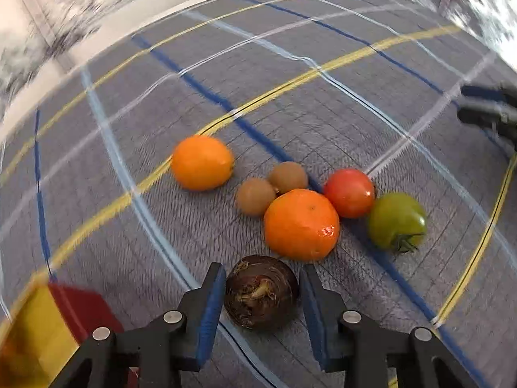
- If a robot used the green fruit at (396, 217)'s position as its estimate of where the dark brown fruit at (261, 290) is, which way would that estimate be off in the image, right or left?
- Right.
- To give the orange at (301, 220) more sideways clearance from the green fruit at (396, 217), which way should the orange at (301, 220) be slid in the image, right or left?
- Left.
